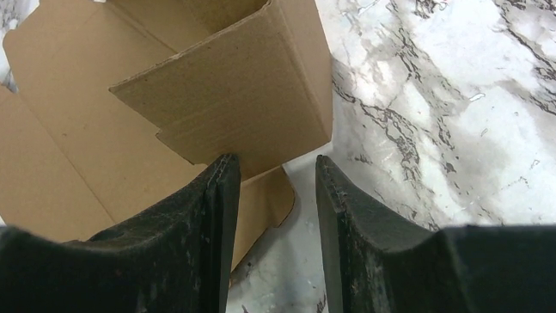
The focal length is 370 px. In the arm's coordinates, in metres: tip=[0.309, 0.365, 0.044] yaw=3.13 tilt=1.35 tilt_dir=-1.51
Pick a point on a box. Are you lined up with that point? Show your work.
Box: at (172, 75)
Where the gripper would land if it went straight down: (276, 163)
Error right in the picture ≈ -0.010 m
Error up in the picture ≈ 0.007 m
Picture right, in the arm's axes = (cos(yaw), sin(yaw)) = (cos(3.13), sin(3.13)) = (-1.000, 0.012)
Picture up, in the arm's axes = (-sin(yaw), cos(yaw)) = (-0.012, -1.000)
Move = error right × picture right + error up × picture up = -0.010 × (-1.000, 0.012) + 0.007 × (-0.012, -1.000) = (0.010, -0.007) m
Goal = tip + move = (0.309, 0.365) + (0.010, -0.007) = (0.319, 0.358) m
Length of the move = √(0.010² + (-0.007)²) = 0.012 m
Lined up (within 0.02 m)? 0.012 < 0.02, so yes
